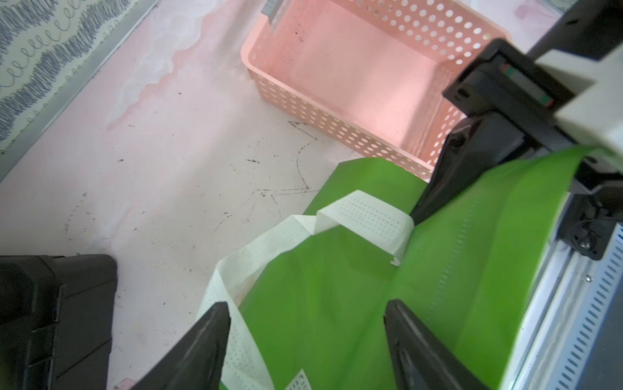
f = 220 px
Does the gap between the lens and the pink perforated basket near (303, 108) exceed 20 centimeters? Yep
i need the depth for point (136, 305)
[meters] 0.292 meters
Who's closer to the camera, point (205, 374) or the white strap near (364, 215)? Point (205, 374)
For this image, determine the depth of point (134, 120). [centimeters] 31.6 centimeters
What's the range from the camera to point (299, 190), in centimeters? 32.6 centimeters
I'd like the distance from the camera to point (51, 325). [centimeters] 19.3 centimeters
